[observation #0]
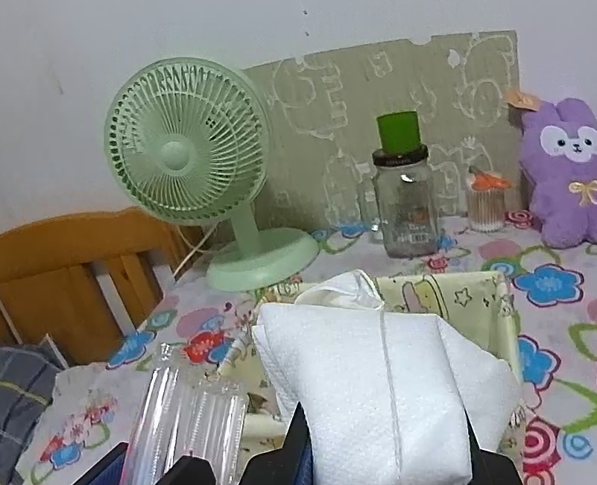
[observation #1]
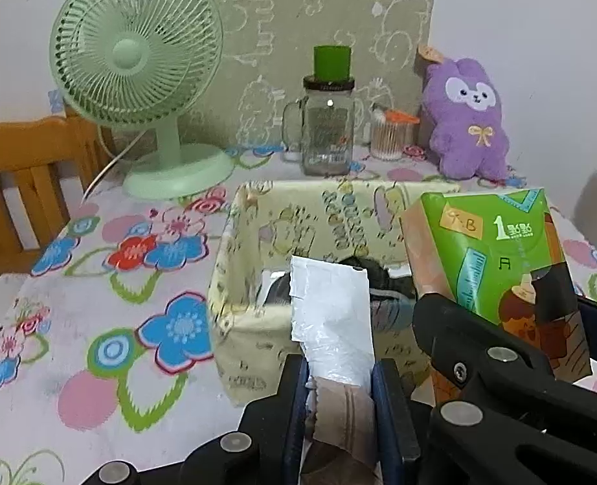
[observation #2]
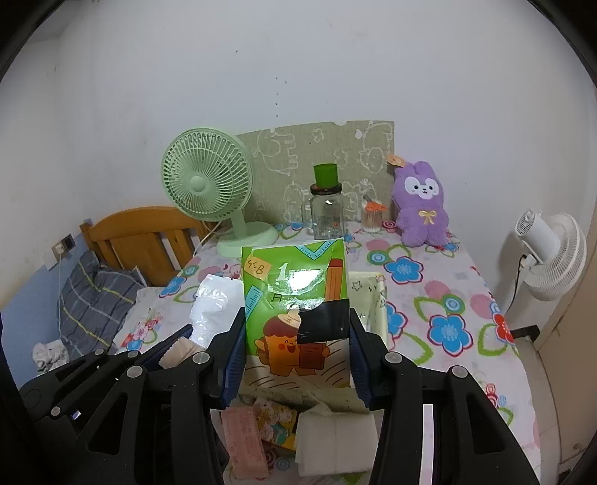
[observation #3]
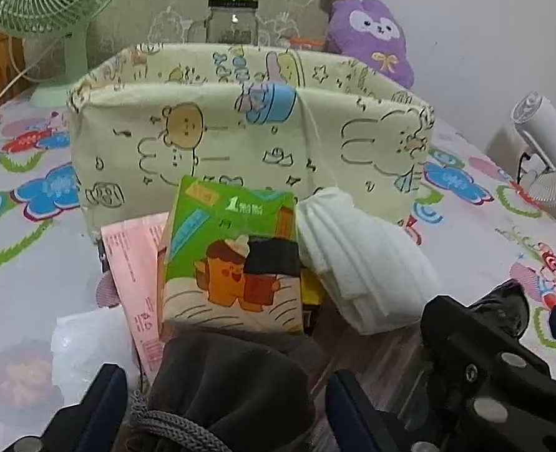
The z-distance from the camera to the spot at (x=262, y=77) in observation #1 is 0.619 m.
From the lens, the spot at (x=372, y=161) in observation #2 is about 0.539 m away.
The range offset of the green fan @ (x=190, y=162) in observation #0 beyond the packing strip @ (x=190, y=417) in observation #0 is 0.385 m.
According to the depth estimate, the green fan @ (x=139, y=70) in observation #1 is 0.389 m from the camera.
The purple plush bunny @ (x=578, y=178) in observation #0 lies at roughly 0.493 m from the camera.
